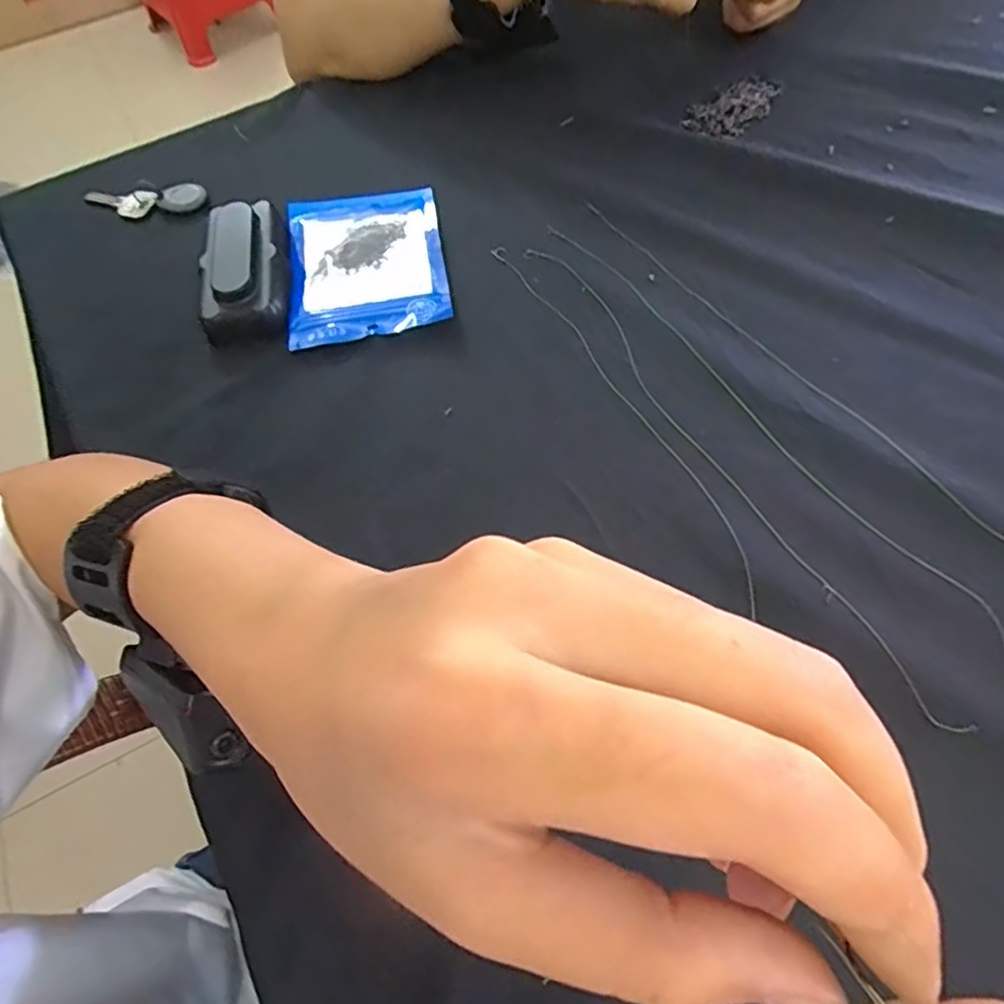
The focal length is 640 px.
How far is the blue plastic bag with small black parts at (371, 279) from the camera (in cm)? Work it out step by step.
Edges: (290, 268), (446, 268)
Physical span ≈ 10.0 cm
Span in the image = 446 − 290 = 156 px
Distance = focal length × physical span ÷ span in the image = 640 × 10.0 ÷ 156 = 41.0 cm
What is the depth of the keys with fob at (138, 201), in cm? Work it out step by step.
Edges: (86, 203), (205, 188)
Physical span ≈ 8.8 cm
Span in the image = √((205 − 86)² + (203 − 188)²) = 120 px
Distance = focal length × physical span ÷ span in the image = 640 × 8.8 ÷ 120 = 46.9 cm
